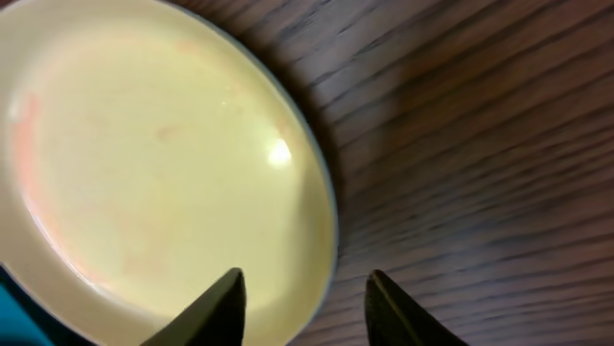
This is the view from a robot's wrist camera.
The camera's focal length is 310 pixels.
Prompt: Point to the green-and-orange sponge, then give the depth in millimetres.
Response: No green-and-orange sponge visible

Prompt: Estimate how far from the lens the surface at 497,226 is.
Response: Approximately 129 mm

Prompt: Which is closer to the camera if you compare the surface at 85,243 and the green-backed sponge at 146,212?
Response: Not in this picture

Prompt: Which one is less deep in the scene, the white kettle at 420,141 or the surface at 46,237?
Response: Not in the image

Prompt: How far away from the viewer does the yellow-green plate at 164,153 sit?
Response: Approximately 145 mm

